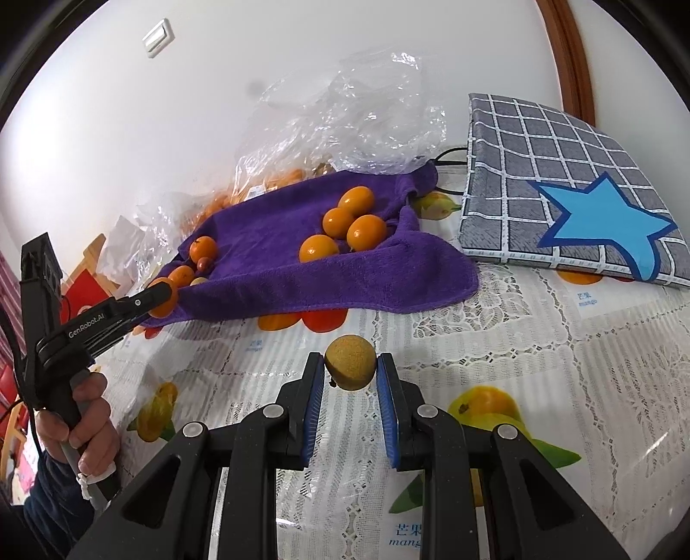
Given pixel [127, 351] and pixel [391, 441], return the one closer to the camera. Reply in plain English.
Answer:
Looks like pixel [391, 441].
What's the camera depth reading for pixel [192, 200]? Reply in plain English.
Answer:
Approximately 46.1 cm.
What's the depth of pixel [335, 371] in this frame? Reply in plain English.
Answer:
About 11.0 cm from the camera.
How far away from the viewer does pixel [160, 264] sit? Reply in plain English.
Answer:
It's roughly 41.6 cm from the lens.
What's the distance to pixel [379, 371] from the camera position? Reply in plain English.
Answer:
Around 11.0 cm.
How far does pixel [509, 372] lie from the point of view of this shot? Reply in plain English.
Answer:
Looks like 12.0 cm.
